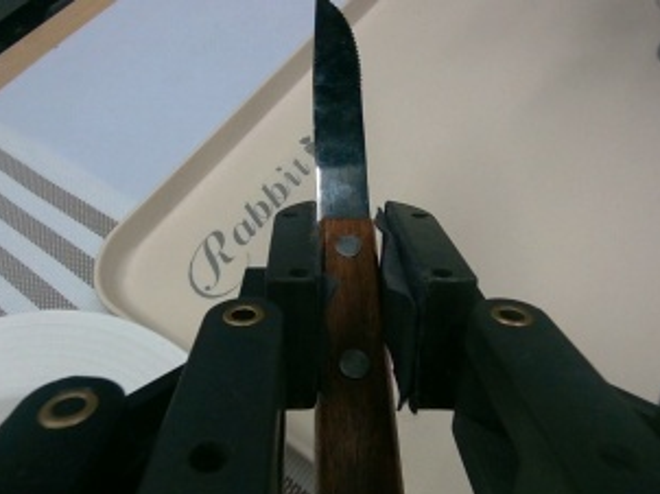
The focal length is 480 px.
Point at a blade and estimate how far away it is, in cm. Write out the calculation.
Position in the image: (337, 114)
Opposite edges: (313, 110), (361, 108)
Apparent size = √((361 − 313)² + (110 − 108)²) = 48 px
True size ≈ 1.3 cm
Distance = focal length × true size ÷ apparent size = 480 × 1.3 ÷ 48 = 13.0 cm
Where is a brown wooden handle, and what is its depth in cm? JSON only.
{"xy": [359, 486], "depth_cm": 8.0}
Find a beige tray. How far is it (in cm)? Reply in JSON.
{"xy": [584, 156], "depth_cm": 21.2}
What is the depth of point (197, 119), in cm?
28.6
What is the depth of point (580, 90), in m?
0.235
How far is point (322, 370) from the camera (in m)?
0.090
